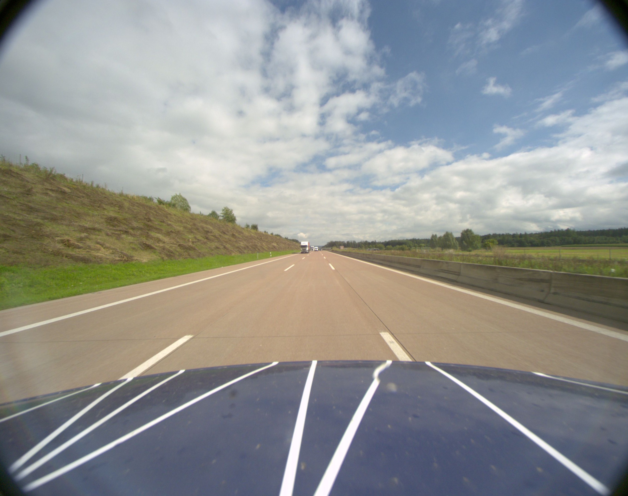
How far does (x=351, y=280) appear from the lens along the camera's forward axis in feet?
36.5

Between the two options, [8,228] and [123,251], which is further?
[123,251]

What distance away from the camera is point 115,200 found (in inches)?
1046

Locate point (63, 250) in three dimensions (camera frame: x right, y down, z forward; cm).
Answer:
(-1554, -1, 1362)

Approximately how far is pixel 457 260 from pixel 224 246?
1389 inches

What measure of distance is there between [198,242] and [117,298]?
24807 millimetres

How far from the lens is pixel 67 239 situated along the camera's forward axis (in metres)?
14.7

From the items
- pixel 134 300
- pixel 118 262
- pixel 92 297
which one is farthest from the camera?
pixel 118 262

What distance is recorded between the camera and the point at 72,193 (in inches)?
843

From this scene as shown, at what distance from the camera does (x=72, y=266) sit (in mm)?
12907

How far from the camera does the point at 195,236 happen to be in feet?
108

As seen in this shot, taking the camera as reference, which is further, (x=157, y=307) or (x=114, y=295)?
(x=114, y=295)

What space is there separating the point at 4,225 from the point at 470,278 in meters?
24.0

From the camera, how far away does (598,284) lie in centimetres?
466

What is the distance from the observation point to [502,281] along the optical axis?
7.06 metres

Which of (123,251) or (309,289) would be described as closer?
(309,289)

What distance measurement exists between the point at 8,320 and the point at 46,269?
834cm

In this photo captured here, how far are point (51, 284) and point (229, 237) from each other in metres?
38.6

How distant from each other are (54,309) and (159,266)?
13.0 m

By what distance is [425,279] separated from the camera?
10825mm

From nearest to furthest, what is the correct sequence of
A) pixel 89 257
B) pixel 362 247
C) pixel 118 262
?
pixel 89 257 → pixel 118 262 → pixel 362 247

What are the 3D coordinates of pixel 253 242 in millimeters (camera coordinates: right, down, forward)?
(-16898, -2099, 59845)

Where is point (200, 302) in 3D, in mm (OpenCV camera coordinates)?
(-3786, 1721, 7274)
